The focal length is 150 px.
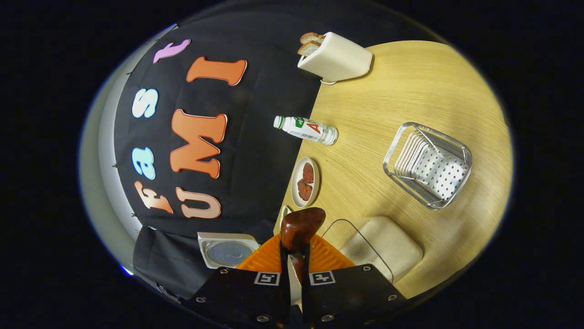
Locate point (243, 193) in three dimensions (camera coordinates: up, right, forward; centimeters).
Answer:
(-17.4, -30.7, 85.1)

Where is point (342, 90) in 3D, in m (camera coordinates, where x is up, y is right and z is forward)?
(0.304, 0.169, 0.418)

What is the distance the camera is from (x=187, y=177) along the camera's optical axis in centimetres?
69.9

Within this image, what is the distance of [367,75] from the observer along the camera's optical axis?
11.61 inches

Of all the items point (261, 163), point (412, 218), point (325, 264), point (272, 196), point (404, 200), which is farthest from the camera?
point (272, 196)

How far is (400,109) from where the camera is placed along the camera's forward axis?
21.9cm

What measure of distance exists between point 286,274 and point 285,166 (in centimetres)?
77.0

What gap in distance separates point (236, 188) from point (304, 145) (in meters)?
0.49

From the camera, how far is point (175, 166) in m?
0.64

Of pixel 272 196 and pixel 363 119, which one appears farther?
pixel 272 196

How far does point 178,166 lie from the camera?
2.109 ft

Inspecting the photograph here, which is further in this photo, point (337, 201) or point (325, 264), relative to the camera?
point (337, 201)

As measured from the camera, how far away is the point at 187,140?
0.60 m

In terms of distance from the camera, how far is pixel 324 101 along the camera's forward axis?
1.777 feet

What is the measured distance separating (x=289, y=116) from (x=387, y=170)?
0.57 meters

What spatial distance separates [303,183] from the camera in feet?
2.01

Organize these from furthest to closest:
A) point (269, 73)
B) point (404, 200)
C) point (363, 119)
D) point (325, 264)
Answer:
1. point (269, 73)
2. point (363, 119)
3. point (404, 200)
4. point (325, 264)

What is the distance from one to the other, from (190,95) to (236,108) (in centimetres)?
27.4

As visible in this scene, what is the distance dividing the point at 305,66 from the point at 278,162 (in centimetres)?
57.2

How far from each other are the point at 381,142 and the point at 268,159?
0.60 meters

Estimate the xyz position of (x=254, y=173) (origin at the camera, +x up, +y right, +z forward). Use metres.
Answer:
(-0.037, -0.220, 0.805)

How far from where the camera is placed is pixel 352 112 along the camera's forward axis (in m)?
0.37
